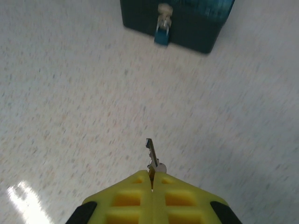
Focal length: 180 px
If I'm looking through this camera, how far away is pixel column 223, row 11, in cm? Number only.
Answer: 24.9
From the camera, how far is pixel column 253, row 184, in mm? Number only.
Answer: 229
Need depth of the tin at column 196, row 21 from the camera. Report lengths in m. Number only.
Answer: 0.261
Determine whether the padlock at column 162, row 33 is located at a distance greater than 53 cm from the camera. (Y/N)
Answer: N
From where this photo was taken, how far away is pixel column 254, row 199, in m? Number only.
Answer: 0.221
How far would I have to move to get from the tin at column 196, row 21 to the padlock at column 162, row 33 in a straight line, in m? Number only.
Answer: 0.059
